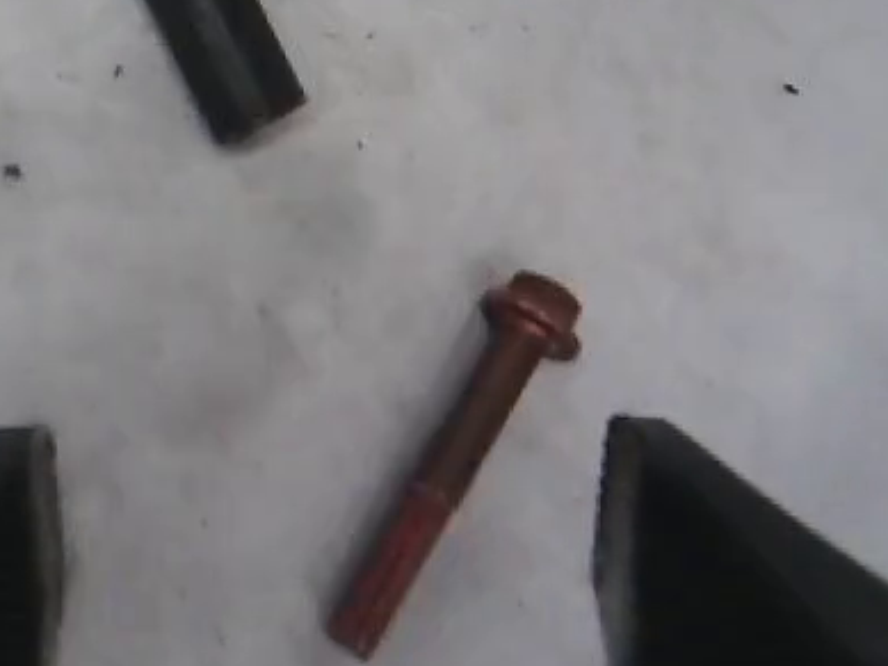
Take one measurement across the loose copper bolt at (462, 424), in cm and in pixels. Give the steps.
Real size ≈ 7.3 cm
Edges: (327, 623), (558, 284)
Size in the image = √((558 - 327)² + (623 - 284)²) = 410 px
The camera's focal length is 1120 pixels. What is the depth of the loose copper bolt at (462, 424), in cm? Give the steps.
Distance from the camera = focal length × real size / size in the image = 1120 × 7.3 / 410 = 19.9 cm
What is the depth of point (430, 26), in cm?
22.2
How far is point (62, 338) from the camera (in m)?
0.180
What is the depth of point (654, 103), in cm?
24.7
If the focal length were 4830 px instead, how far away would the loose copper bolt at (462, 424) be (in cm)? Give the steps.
Distance from the camera = focal length × real size / size in the image = 4830 × 7.3 / 410 = 86.0 cm
